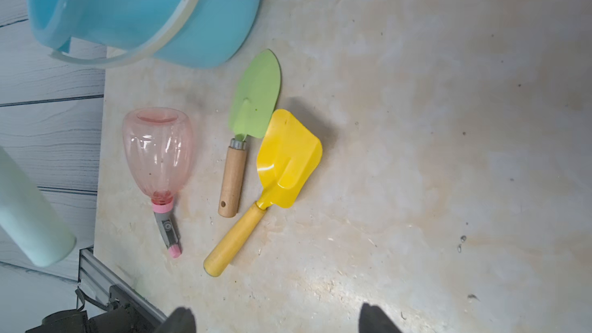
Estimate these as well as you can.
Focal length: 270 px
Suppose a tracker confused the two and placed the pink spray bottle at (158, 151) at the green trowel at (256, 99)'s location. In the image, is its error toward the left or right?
right
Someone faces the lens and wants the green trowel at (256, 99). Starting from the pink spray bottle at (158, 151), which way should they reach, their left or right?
left
